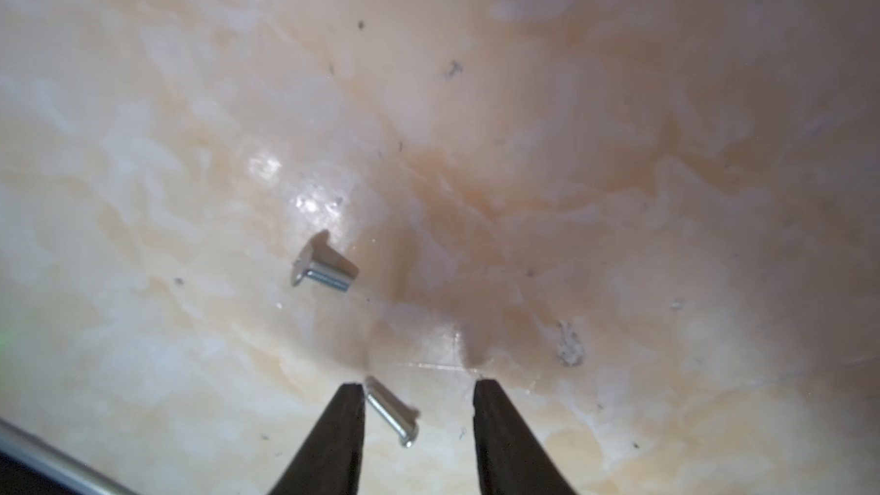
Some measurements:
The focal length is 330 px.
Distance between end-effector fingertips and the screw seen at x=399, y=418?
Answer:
21 mm
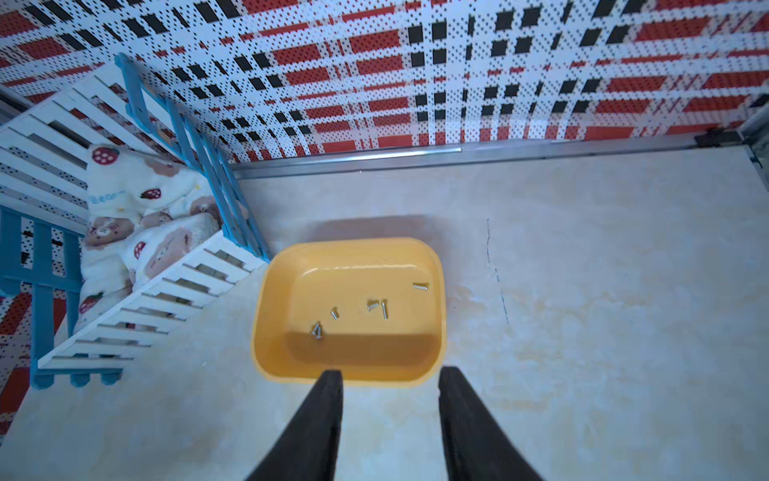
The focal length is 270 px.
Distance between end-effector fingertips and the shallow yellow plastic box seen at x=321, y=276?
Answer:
340 mm
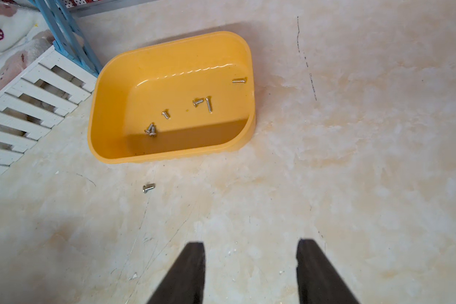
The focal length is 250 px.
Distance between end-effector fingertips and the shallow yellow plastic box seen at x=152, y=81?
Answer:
395 mm
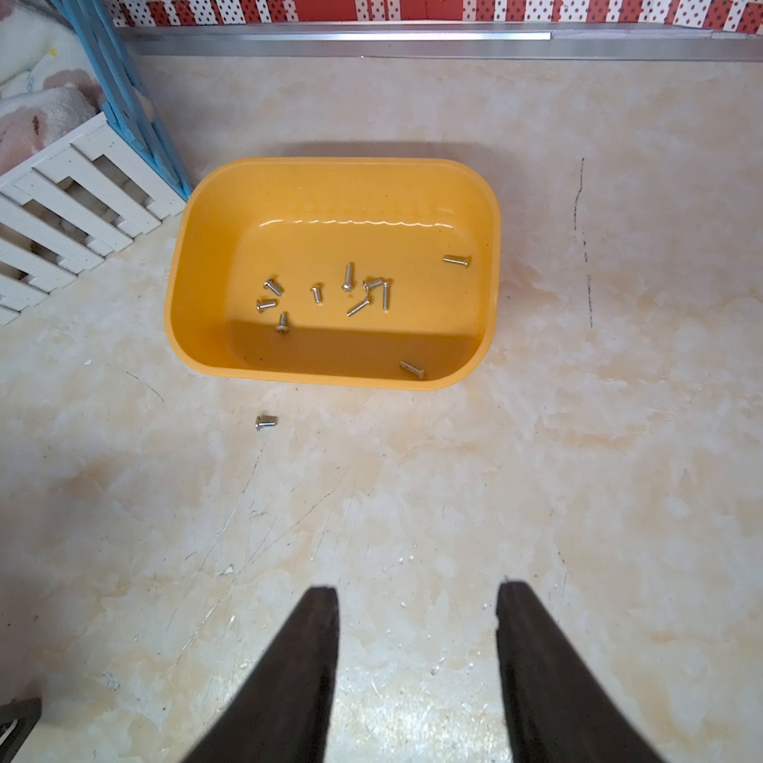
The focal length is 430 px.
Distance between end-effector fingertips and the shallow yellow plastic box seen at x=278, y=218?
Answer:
367 mm
